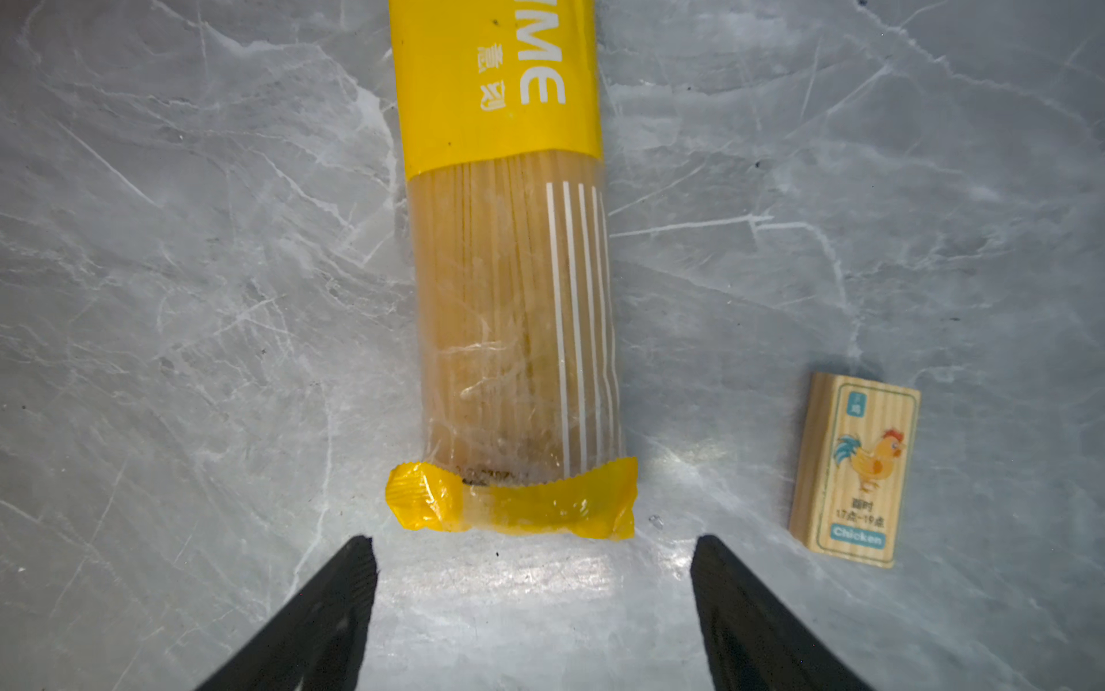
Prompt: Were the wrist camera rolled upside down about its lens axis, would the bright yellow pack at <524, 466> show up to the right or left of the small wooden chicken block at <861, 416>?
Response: right

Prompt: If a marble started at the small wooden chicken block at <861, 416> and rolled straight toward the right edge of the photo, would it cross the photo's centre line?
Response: no

